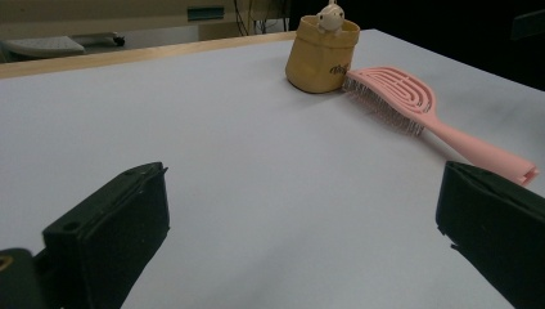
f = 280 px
<question>Do you think the brush near x=411, y=107 or pixel x=400, y=30 is closer to the camera?
a: pixel x=400, y=30
b: the brush near x=411, y=107</question>
<answer>b: the brush near x=411, y=107</answer>
<question>Tell me which of pixel x=266, y=240 and pixel x=404, y=200 is more distant from the lens.
a: pixel x=404, y=200
b: pixel x=266, y=240</question>
<answer>a: pixel x=404, y=200</answer>
<question>How far into the scene is pixel x=279, y=197, counting from the camera?
a: 21 cm
b: 140 cm
c: 75 cm
d: 40 cm</question>
<answer>a: 21 cm</answer>
<question>Find which of pixel x=413, y=146 and pixel x=384, y=59 lies farther from the camera.
a: pixel x=413, y=146
b: pixel x=384, y=59</question>
<answer>b: pixel x=384, y=59</answer>
<question>Kindly provide the distance between pixel x=413, y=146 and the brush near x=411, y=107.
a: 4 cm
b: 8 cm</question>
<answer>a: 4 cm</answer>
<question>I'd like the distance from the camera to pixel x=235, y=166.
a: 23 cm
b: 50 cm</question>
<answer>a: 23 cm</answer>
